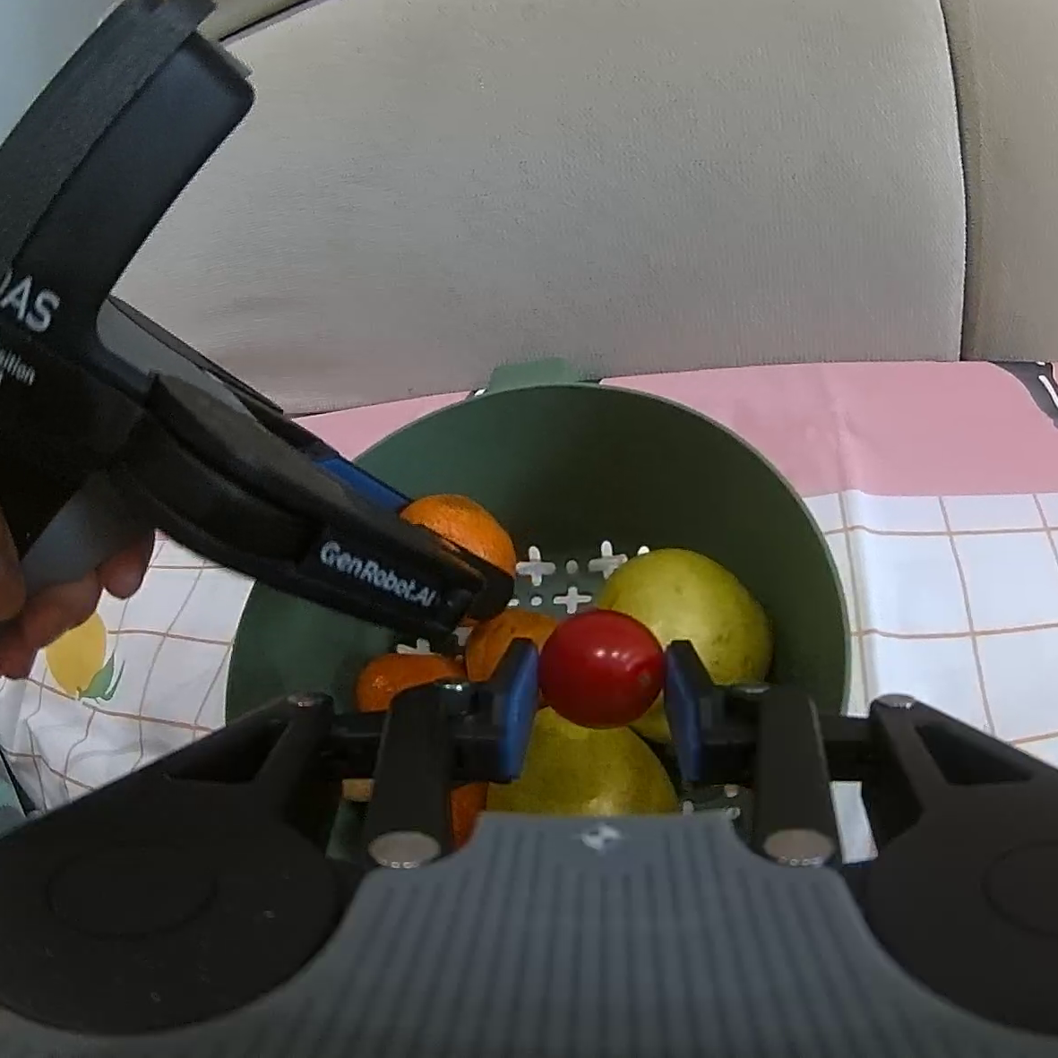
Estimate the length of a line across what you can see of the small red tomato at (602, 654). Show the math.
Actual size ≈ 2.5 cm
Endpoints: (602, 609), (602, 728)
Apparent size = 728 - 609 = 119 px
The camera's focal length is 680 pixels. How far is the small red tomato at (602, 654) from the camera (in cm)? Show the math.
Distance = focal length * actual size / apparent size = 680 * 2.5 / 119 = 14.3 cm
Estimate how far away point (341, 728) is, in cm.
8.8
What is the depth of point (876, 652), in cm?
21.9
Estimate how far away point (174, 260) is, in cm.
38.3
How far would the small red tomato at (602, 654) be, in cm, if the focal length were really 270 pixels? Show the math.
Distance = focal length * actual size / apparent size = 270 * 2.5 / 119 = 5.7 cm
